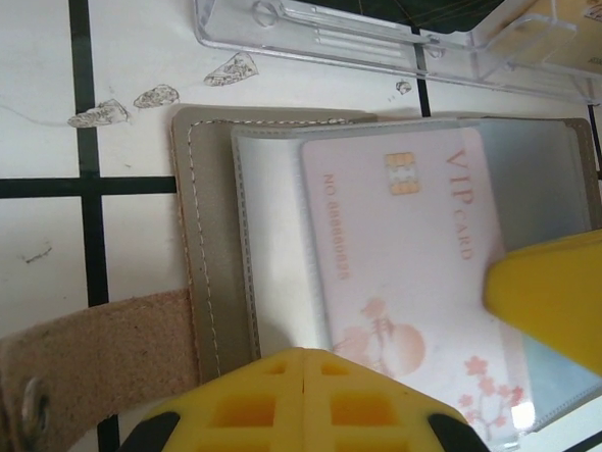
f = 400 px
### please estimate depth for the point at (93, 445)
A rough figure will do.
Around 8cm.

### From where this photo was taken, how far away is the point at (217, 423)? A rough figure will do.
Around 7cm.

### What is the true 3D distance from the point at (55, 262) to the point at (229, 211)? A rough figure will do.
Around 4cm.

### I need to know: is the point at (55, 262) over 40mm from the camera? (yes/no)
yes

